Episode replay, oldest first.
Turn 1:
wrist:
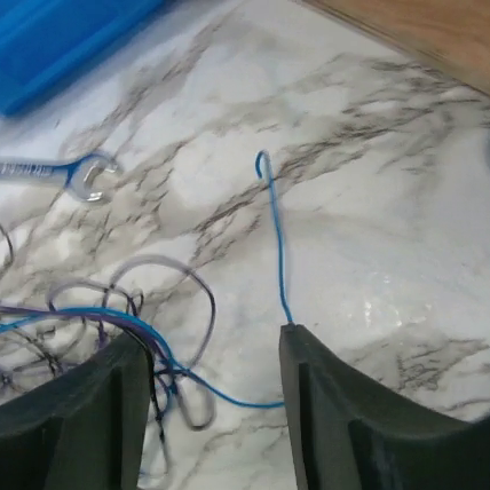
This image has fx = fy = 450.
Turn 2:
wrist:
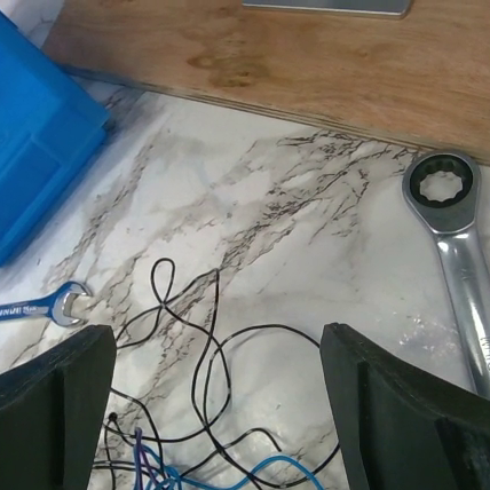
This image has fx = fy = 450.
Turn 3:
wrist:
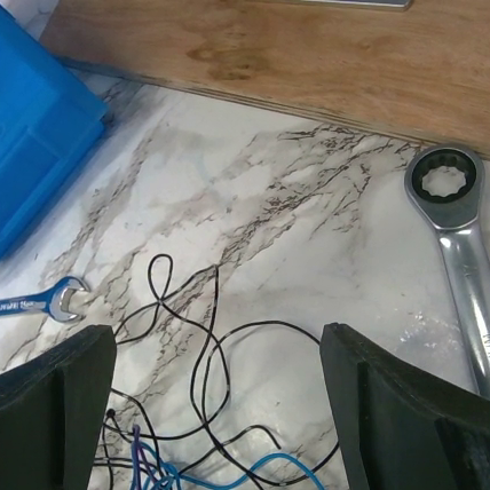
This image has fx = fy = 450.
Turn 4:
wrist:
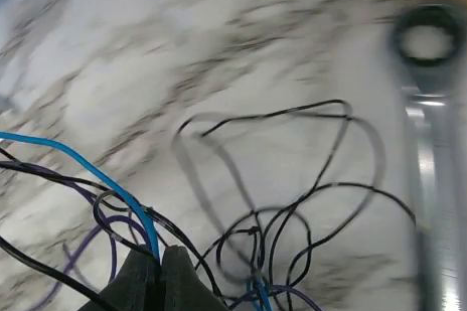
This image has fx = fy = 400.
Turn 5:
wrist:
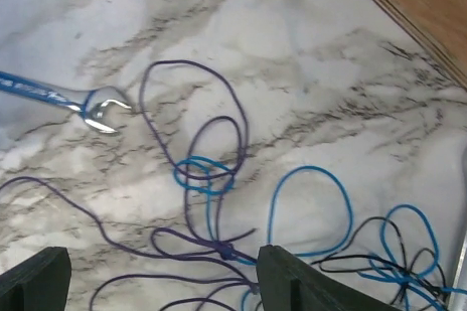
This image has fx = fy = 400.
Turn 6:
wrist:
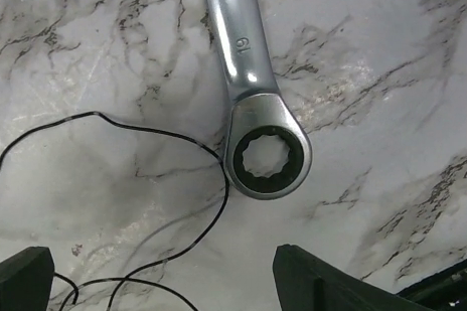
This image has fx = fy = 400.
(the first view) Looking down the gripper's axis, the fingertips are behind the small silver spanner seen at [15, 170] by 0.145m.
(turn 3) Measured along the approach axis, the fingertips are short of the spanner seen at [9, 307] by 0.097m.
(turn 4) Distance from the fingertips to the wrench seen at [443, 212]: 0.116m.
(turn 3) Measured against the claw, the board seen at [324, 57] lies right.
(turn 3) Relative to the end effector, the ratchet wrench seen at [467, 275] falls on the right.
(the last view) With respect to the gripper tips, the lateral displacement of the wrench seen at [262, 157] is 0.043m to the right.
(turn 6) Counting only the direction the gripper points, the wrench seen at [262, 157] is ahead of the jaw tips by 0.045m.
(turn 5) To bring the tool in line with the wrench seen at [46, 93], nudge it left.
